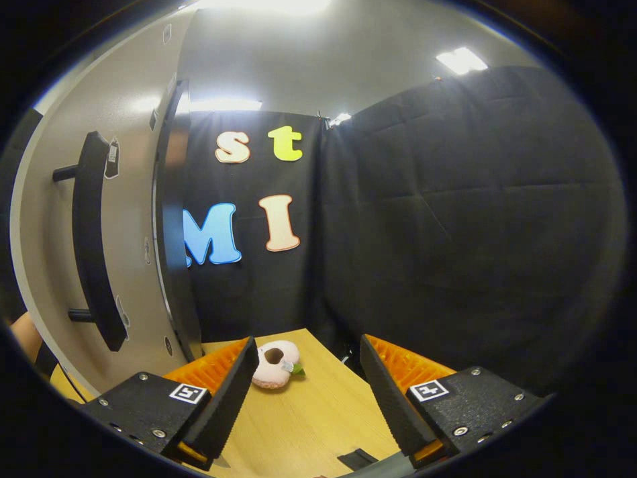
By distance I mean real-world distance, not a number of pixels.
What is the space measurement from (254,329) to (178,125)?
37.63 inches

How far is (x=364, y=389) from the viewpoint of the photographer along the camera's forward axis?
469 millimetres

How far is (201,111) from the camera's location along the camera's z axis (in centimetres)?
85.8

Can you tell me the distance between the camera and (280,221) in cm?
99.8

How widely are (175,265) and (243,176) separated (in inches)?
26.71

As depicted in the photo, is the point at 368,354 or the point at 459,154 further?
the point at 459,154

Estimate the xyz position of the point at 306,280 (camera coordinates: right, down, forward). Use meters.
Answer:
(-0.057, 0.226, 1.017)

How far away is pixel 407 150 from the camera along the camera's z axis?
713 millimetres

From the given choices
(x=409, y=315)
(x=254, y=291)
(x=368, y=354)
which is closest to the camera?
(x=368, y=354)

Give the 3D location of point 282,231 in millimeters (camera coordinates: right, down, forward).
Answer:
(-169, -38, 996)

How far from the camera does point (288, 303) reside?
97.5cm

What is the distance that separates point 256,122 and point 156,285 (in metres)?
1.092

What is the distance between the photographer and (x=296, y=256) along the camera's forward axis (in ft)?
3.311

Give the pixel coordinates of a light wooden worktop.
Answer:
[306, 419]

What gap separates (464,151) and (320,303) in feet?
3.212

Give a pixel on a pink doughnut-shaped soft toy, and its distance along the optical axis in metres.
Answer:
[276,364], 0.514 metres

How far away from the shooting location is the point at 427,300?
65.1 centimetres

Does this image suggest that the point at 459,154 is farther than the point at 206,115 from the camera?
No

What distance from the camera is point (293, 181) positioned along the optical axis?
41.23 inches
